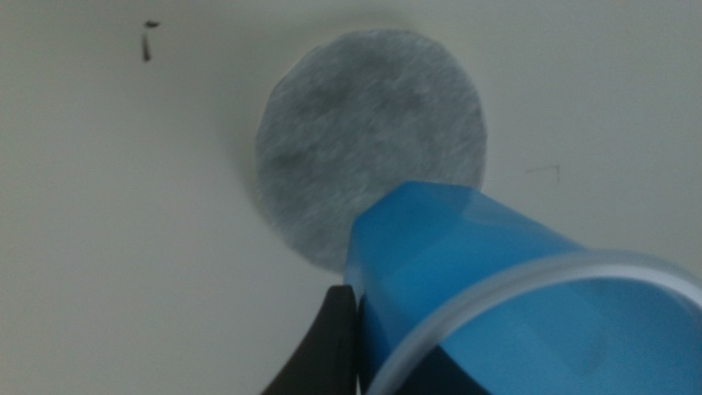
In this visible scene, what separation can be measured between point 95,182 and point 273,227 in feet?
0.216

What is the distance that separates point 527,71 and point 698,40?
0.293 feet

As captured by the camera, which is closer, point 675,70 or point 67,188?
point 67,188

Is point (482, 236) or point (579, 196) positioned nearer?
point (482, 236)

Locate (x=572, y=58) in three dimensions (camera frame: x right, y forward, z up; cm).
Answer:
(9.4, 21.3, 5.9)

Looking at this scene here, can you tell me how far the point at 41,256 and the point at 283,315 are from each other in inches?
3.60

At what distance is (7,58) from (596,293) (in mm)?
217

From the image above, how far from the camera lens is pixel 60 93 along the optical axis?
0.174 metres

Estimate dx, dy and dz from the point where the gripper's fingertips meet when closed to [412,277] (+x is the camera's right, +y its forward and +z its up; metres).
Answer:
(0.015, 0.030, 0.007)

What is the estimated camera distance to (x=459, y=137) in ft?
0.644

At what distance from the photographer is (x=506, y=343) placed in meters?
0.148

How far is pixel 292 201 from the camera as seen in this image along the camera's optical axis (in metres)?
0.188

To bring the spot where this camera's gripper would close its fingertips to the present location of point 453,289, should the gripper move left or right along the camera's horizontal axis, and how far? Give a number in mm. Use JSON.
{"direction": "right", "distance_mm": 27}

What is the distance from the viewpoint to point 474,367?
0.080m

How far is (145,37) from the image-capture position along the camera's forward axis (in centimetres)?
17.6

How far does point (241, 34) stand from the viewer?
183 mm

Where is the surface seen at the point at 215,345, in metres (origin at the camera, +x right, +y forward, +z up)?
(-0.054, 0.200, -0.059)

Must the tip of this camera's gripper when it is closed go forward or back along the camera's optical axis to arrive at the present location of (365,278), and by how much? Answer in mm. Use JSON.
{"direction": "forward", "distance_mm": 41}

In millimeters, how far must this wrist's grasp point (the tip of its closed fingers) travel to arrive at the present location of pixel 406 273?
35

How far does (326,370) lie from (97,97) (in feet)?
0.468

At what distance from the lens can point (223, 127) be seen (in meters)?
0.186

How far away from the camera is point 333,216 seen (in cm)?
19.1

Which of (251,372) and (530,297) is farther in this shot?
(251,372)

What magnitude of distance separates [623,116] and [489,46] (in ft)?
0.243

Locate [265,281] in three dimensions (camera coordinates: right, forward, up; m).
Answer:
(-0.034, 0.199, -0.034)
